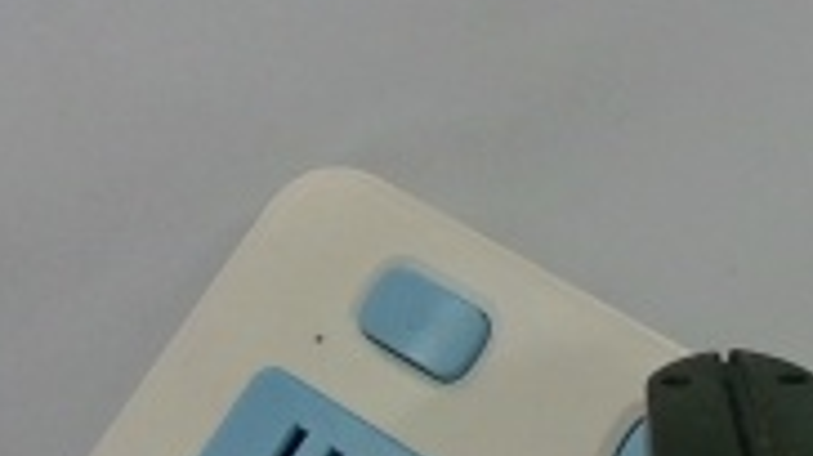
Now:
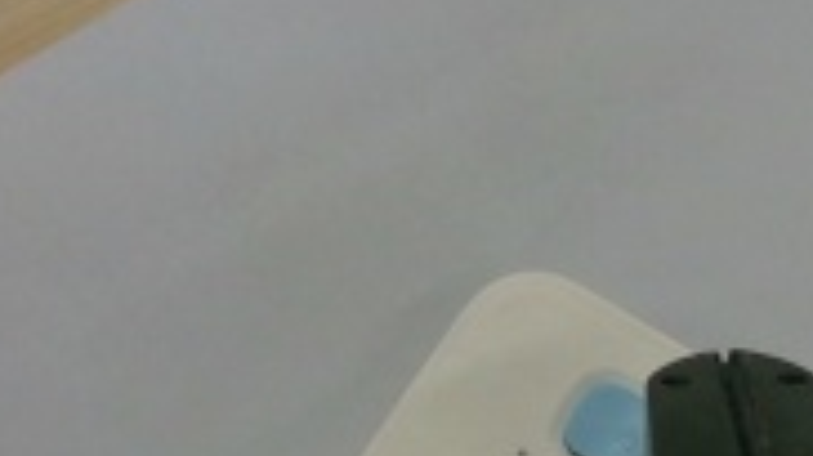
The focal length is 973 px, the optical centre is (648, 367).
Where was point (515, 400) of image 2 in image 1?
[315, 288]
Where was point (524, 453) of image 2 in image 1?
[322, 338]
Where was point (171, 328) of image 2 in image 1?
[6, 252]
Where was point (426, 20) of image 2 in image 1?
out of view
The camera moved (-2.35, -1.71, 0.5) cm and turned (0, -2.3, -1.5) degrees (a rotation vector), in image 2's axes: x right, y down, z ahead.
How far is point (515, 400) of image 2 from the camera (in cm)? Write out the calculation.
Match in image 1: (315, 288)
Lens distortion: small
With the camera's turn undone = (315, 288) rotated by (0, 2.3, 1.5) degrees = (360, 281)
Shift in x = 360 − 515 = -155 px
Pixels from centre = 360 − 648 = -288 px
Depth = (focal length × move right − pixels from centre × move ahead) / shift = (973 × (-2.35) − (-288) × 0.5) / (-155) = (-2286.55 − (-144)) / (-155) = -2142.55 / (-155) = 13.8 cm
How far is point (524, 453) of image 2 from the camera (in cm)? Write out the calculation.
Match in image 1: (322, 338)
Lens distortion: small
With the camera's turn undone = (322, 338) rotated by (0, 2.3, 1.5) degrees = (366, 330)
Shift in x = 366 − 524 = -158 px
Pixels from centre = 366 − 648 = -282 px
Depth = (focal length × move right − pixels from centre × move ahead) / shift = (973 × (-2.35) − (-282) × 0.5) / (-158) = (-2286.55 − (-141)) / (-158) = -2145.55 / (-158) = 13.6 cm
